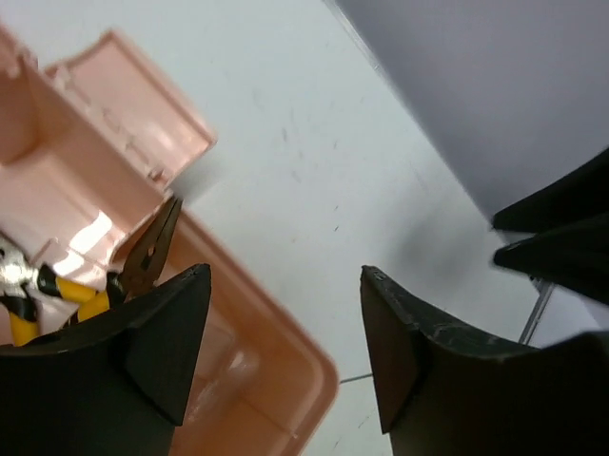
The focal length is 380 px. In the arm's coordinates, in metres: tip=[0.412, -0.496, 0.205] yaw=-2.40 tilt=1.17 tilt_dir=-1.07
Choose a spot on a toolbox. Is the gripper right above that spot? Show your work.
Toolbox: pixel (276, 380)
Spot straight below the gripper: (183, 294)
Gap right in the image ≈ 0.065 m
Gap up in the image ≈ -0.065 m
Image right, in the arm's axes = (cos(yaw), sin(yaw)) = (cos(-2.40), sin(-2.40)) = (-0.737, -0.675)
Image up, in the arm's axes = (-sin(yaw), cos(yaw)) = (0.675, -0.737)
Move = gap right × image right + gap up × image up = 0.065 × (-0.737, -0.675) + (-0.065) × (0.675, -0.737) = (-0.092, 0.004) m
New position = tip + move = (0.412, -0.496) + (-0.092, 0.004) = (0.320, -0.492) m
Length of the move = √((-0.092)² + 0.004²) = 0.092 m
Lined up (within 0.02 m)? 0.092 ≥ 0.02, so no
